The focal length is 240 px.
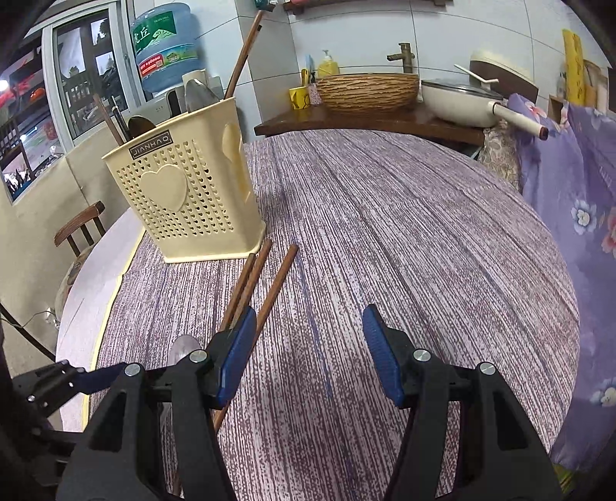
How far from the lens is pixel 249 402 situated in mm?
133

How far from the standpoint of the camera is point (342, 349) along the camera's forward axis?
15.6 cm

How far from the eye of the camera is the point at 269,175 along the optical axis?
0.39 metres

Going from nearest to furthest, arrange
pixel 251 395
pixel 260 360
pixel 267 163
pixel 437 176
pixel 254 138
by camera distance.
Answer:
pixel 251 395 < pixel 260 360 < pixel 437 176 < pixel 267 163 < pixel 254 138

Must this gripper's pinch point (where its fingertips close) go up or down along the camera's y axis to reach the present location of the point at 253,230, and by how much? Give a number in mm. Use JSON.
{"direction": "up", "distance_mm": 55}

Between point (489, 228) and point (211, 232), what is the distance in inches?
12.11

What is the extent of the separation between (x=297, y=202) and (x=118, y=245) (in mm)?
325

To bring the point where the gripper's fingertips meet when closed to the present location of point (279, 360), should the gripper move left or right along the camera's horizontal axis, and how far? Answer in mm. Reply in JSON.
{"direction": "left", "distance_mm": 22}

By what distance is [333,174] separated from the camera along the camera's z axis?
1.177 feet

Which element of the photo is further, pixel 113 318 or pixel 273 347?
pixel 113 318

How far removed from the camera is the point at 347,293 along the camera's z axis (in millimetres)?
191

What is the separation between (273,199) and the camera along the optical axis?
1.063ft

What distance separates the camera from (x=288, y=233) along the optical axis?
10.31 inches

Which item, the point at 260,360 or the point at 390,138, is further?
the point at 390,138

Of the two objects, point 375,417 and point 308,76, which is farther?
point 308,76

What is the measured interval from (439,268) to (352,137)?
0.40m

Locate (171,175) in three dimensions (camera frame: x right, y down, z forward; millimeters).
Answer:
(-120, -64, 175)

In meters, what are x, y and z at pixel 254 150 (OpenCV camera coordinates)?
(-0.129, -0.233, 0.517)

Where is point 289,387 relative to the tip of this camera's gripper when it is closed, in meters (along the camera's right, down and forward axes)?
(-0.014, 0.056, 0.010)

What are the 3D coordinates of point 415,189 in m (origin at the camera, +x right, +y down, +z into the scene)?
(0.144, -0.080, 0.291)

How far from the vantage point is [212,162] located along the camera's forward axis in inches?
6.67

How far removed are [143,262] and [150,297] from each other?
0.08 meters

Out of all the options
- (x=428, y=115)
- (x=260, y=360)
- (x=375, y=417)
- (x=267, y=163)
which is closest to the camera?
(x=375, y=417)

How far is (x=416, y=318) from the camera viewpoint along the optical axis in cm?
16.2

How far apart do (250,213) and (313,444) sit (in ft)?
0.69

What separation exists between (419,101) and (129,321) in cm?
115.2

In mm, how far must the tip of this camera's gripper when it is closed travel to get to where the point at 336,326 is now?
50
